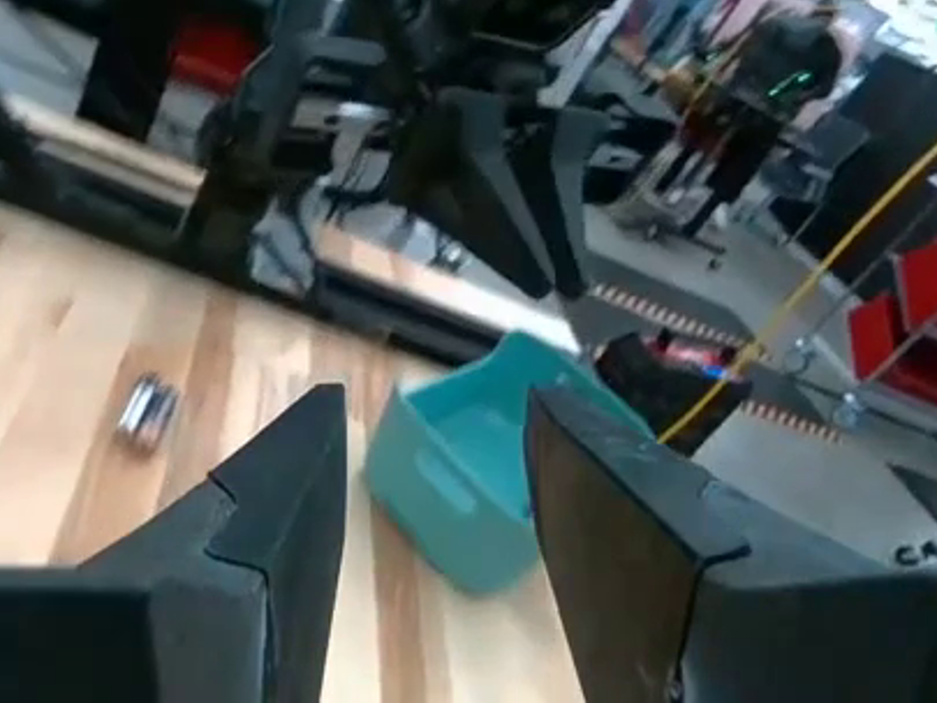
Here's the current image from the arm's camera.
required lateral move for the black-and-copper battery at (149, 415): Left.
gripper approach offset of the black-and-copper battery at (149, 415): 0.289 m.
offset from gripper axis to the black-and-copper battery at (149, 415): 0.136 m left, then 0.167 m down.
